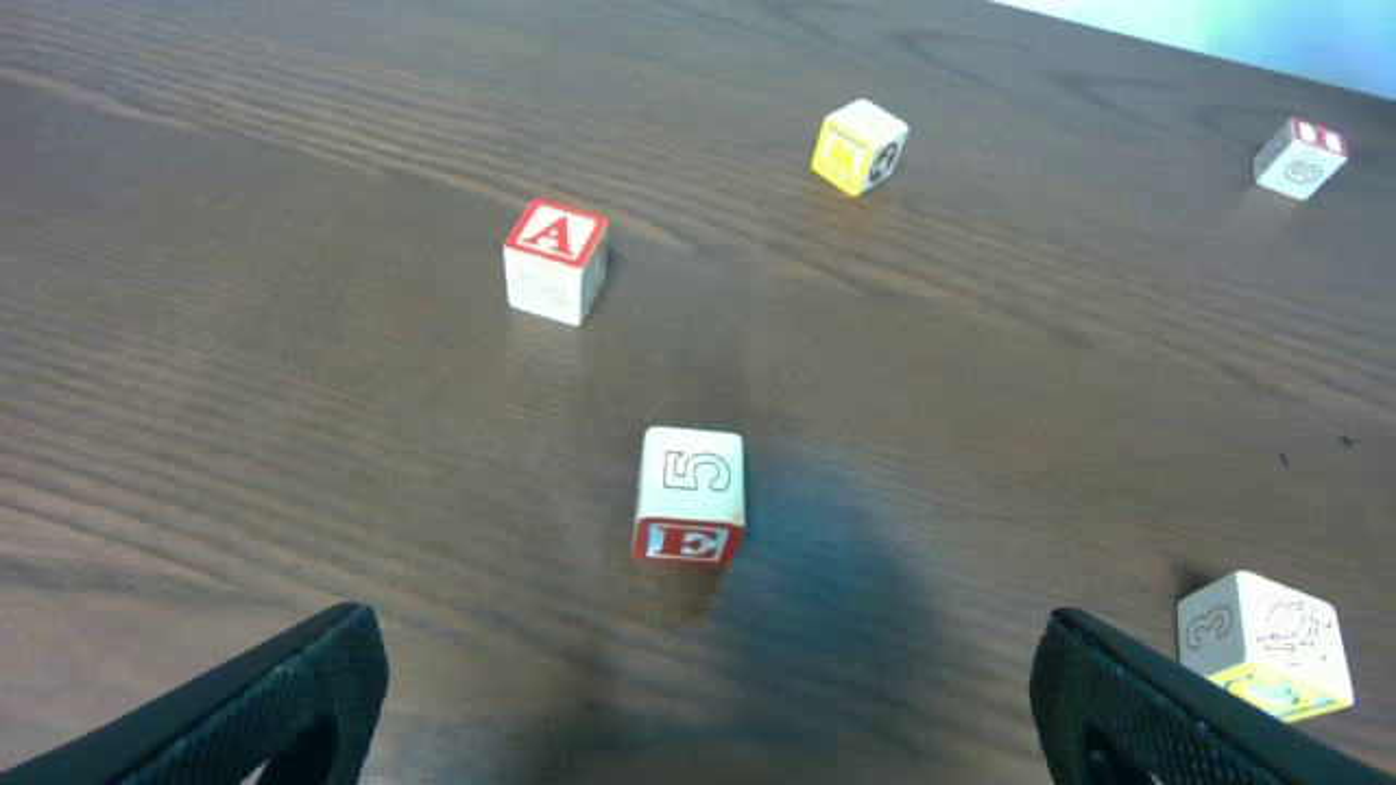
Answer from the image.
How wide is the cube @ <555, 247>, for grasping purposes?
About 3.6 cm.

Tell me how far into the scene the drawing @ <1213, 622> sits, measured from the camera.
The camera is 21.7 cm from the drawing @ <1213, 622>.

